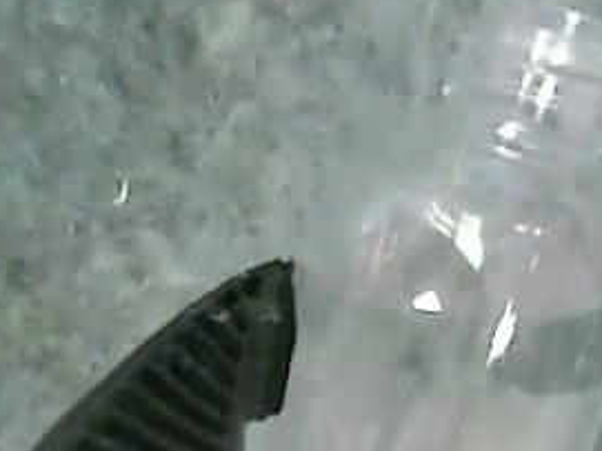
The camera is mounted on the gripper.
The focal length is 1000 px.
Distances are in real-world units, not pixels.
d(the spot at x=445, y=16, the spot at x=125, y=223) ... 5.7 cm
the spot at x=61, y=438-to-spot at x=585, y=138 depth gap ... 3.6 cm
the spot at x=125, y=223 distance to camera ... 15.6 cm
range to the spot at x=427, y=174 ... 13.7 cm
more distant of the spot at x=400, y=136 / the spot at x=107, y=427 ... the spot at x=400, y=136
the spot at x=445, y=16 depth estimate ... 13.9 cm
